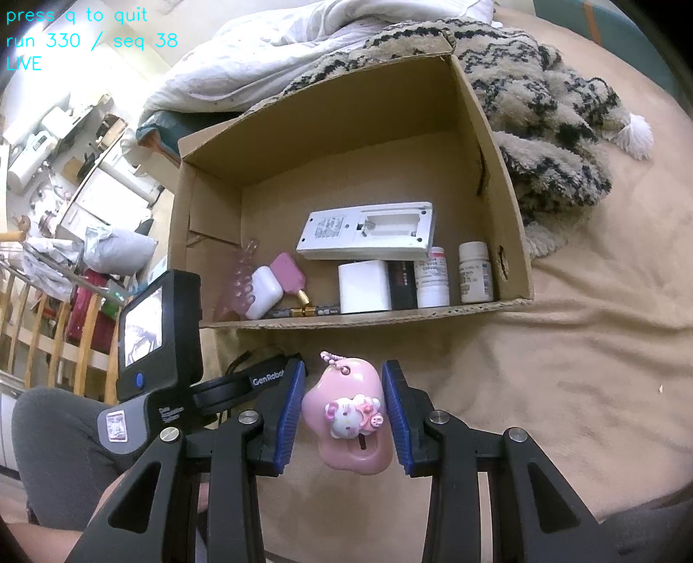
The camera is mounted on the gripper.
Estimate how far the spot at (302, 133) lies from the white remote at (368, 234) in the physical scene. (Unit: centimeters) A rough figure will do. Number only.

13

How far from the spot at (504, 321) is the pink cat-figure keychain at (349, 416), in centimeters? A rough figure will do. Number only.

15

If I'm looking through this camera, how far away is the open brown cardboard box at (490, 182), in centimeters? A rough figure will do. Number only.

14

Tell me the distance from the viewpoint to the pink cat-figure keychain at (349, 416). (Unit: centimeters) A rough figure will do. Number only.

9

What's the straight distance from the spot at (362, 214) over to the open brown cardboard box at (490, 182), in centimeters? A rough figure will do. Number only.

11

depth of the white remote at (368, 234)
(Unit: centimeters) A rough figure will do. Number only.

21

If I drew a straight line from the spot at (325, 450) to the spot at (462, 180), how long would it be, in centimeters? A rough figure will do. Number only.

24

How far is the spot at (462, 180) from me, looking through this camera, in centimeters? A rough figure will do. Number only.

21

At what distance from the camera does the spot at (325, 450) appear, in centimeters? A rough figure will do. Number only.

10

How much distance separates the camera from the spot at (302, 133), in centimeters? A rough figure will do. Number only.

22

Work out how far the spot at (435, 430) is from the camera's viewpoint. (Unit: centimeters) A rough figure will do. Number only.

7

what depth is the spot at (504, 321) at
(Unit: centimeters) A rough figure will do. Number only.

18

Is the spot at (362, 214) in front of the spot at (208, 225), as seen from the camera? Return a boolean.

True

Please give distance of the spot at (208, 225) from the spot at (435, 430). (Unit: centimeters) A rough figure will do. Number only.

29

